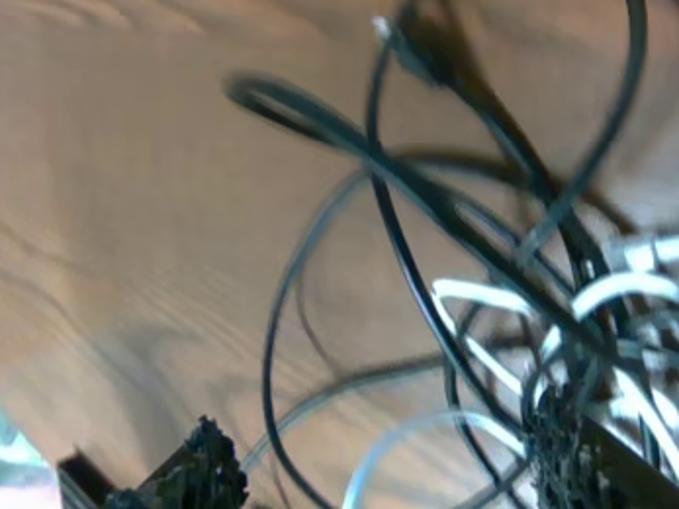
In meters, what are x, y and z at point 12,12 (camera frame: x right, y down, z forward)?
(-0.251, -0.187, 0.492)

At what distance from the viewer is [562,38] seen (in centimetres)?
19.4

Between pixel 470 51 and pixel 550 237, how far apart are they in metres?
0.070

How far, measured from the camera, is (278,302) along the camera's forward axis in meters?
0.331

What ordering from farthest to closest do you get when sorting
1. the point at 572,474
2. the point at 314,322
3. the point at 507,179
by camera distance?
the point at 314,322, the point at 507,179, the point at 572,474

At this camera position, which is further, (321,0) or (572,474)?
(321,0)

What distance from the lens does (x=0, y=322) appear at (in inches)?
27.30

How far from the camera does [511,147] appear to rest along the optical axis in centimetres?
21.3

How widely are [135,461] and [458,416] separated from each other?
13.48 inches

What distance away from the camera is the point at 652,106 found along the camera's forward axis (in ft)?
0.591

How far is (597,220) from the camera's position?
199 mm

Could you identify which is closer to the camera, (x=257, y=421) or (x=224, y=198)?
(x=224, y=198)

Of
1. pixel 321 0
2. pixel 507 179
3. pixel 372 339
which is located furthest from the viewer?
pixel 372 339

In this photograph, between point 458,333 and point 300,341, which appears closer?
point 458,333

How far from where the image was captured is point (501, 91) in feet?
0.700

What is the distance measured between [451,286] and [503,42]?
9.3 centimetres

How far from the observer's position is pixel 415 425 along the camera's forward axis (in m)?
0.280

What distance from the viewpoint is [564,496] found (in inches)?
2.85

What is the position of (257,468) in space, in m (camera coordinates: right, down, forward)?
(-0.048, 0.127, 0.383)

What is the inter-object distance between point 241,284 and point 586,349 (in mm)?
201

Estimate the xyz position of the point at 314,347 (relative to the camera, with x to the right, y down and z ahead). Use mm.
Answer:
(-12, 46, 318)

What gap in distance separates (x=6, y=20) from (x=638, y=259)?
509 mm

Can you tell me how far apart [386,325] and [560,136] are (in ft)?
0.379
